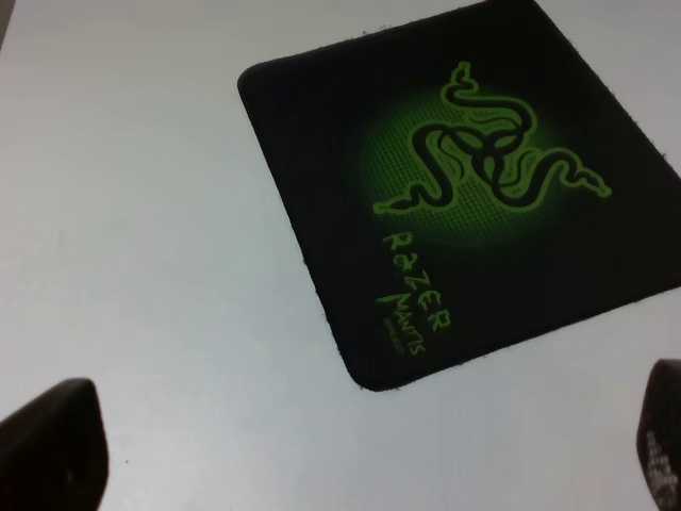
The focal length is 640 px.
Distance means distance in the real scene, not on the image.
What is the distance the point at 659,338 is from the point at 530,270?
8.0 cm

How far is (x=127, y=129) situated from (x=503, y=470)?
34.8cm

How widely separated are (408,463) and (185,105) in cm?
30.8

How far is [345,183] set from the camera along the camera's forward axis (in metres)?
0.44

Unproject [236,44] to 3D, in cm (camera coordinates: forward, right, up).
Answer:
(52.0, -8.8, 17.3)

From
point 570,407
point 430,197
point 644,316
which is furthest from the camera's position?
point 430,197

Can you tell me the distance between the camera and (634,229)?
411mm

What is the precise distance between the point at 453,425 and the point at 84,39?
1.385 feet

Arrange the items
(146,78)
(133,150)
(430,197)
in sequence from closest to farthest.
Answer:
(430,197) < (133,150) < (146,78)

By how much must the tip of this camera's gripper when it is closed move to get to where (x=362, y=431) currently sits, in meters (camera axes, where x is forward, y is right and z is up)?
(0.231, 0.005, -0.064)

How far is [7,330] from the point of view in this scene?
398 millimetres

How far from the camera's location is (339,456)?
0.35 meters

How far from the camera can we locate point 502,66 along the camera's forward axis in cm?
49.1

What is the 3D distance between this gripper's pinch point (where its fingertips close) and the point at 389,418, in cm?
24.2

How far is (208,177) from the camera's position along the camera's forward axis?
452mm

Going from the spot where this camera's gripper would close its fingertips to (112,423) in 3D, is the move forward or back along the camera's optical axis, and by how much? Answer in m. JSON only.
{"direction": "back", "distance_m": 0.023}

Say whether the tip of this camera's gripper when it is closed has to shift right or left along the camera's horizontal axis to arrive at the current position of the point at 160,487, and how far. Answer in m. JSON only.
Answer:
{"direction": "left", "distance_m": 0.035}

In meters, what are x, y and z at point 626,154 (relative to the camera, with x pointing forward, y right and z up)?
(0.443, 0.190, 0.071)

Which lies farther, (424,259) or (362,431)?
(424,259)

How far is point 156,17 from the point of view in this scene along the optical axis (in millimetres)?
542

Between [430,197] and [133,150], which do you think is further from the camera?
[133,150]

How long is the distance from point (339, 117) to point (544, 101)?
0.15 metres

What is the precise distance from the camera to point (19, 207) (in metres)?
0.45

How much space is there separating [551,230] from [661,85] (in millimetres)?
160

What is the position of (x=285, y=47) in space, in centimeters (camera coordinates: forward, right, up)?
(51.5, -4.9, 16.9)

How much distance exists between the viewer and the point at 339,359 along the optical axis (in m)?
0.38

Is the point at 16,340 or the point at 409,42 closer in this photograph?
the point at 16,340
